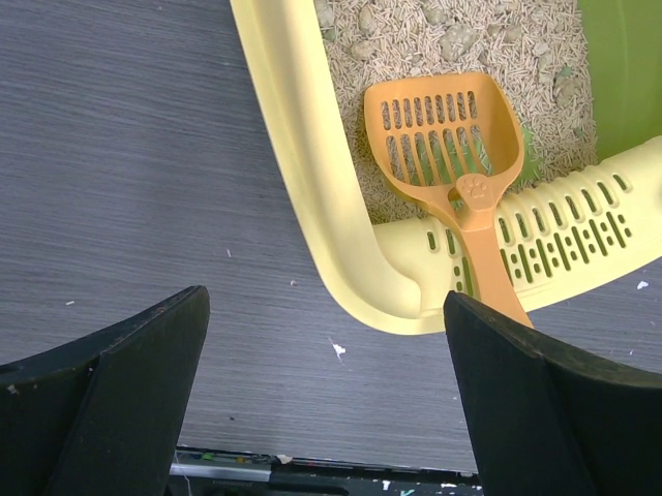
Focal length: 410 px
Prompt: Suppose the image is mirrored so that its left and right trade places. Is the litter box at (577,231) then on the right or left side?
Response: left

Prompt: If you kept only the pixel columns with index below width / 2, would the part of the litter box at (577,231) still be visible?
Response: no

